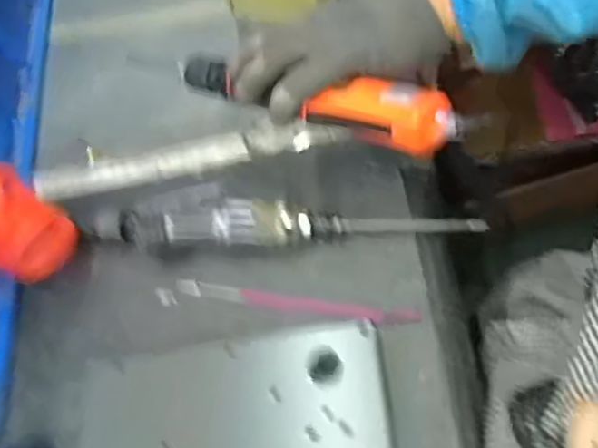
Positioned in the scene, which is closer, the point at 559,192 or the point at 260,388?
the point at 260,388

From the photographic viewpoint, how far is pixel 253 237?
545 mm

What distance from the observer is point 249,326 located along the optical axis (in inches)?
21.30

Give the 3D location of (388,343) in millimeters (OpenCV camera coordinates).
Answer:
(73, 92, 519)

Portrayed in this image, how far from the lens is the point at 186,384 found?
1.751 ft

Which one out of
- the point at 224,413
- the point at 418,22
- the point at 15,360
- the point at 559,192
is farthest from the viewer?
the point at 559,192

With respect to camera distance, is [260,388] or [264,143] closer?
[260,388]

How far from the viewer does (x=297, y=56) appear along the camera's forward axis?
1.456 ft

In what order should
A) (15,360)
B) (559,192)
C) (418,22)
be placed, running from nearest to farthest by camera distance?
(418,22)
(15,360)
(559,192)

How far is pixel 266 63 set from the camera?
0.452 meters

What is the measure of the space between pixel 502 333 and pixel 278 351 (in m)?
0.176

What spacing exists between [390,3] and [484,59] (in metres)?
0.082

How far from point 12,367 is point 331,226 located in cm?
29.0

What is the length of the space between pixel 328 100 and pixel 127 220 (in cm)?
22.8

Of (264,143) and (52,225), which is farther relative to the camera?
(264,143)

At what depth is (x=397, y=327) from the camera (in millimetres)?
521

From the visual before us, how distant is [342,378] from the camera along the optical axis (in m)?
0.512

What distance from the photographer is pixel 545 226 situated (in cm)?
112.4

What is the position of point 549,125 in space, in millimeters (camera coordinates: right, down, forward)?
(408, -160, 984)

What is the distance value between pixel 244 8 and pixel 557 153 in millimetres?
620

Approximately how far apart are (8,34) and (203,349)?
1.246ft

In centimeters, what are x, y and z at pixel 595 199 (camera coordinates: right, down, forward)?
(53.6, -4.4, 110.1)

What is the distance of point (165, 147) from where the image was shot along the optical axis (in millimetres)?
628
